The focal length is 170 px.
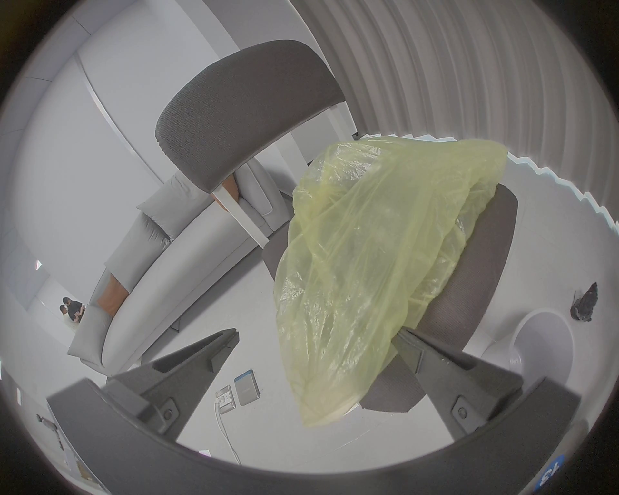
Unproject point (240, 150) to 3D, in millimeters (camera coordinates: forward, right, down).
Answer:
(269, -129, -184)

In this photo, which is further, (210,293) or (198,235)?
(210,293)

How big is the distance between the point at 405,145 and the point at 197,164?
327 millimetres

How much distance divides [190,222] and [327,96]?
4.195 feet

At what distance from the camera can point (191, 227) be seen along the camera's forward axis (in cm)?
103.7

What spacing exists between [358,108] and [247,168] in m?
1.588

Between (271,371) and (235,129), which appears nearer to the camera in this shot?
(235,129)

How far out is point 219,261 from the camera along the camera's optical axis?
3.031 ft

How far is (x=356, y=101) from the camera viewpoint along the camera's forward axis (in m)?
1.403

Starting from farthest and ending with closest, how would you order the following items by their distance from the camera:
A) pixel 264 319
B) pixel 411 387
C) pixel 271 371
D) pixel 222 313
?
pixel 222 313 → pixel 264 319 → pixel 271 371 → pixel 411 387

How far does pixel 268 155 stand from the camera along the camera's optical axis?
99.6 cm

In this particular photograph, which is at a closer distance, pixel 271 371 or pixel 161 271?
pixel 271 371

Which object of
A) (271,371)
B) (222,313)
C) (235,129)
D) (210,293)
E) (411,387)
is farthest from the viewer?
(210,293)

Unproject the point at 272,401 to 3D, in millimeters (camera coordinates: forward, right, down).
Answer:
(504, -149, 599)

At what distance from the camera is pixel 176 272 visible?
82.4 cm

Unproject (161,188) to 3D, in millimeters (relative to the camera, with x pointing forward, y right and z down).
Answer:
(947, -1116, -453)

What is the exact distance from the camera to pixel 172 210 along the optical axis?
1.017 metres

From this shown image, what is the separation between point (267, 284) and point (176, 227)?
892 millimetres

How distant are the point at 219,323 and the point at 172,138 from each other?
3.320 feet

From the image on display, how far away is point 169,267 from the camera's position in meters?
0.839

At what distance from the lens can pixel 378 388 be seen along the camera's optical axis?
0.123 m

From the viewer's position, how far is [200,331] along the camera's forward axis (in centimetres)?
92.5

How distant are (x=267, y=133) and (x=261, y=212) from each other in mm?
659
